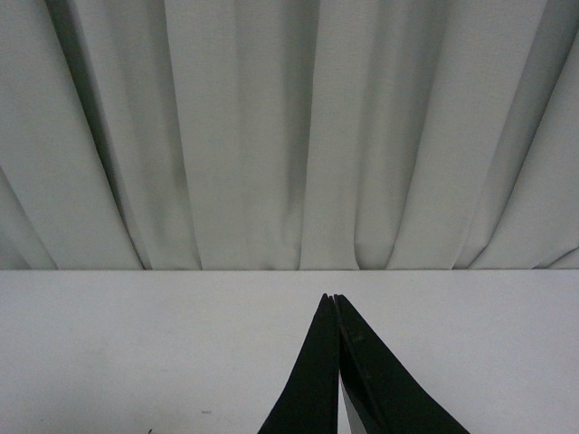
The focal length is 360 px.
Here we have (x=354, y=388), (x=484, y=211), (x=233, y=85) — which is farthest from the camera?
(x=484, y=211)

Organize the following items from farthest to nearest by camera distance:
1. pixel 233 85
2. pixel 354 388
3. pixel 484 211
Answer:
pixel 484 211 → pixel 233 85 → pixel 354 388

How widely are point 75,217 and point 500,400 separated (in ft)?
1.75

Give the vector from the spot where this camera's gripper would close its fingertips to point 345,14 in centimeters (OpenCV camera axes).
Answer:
(4.1, -20.3, 21.3)

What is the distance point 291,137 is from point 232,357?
256 mm

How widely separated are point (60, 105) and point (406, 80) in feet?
1.17

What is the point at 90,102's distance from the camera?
15.68 inches

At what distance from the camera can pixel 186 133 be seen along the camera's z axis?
15.07 inches

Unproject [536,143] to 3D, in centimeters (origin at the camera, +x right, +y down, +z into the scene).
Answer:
(26.7, -8.5, 38.7)

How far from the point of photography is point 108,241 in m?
0.49

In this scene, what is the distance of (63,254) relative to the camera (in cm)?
50.8

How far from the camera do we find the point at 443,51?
1.074ft

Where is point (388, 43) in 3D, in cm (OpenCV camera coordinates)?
(9.4, -16.8, 33.9)

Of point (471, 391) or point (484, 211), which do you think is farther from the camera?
point (484, 211)

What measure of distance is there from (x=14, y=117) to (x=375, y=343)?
0.45m

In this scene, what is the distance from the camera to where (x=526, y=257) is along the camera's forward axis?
495mm

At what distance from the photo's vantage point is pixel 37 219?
0.46 metres

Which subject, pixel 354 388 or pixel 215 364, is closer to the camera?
pixel 354 388

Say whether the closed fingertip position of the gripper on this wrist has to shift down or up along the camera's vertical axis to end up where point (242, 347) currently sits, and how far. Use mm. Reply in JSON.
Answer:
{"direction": "down", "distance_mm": 123}

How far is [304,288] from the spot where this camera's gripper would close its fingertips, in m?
0.40

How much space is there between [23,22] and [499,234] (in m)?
0.57

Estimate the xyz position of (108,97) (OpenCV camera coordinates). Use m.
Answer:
(-0.185, -0.126, 0.363)

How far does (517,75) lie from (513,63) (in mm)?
13

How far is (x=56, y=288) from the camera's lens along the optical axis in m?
0.50

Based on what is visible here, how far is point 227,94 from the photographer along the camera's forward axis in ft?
1.18

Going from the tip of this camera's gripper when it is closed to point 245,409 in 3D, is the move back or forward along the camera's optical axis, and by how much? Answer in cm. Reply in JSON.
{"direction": "forward", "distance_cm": 25.1}

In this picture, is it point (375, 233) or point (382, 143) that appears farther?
point (375, 233)
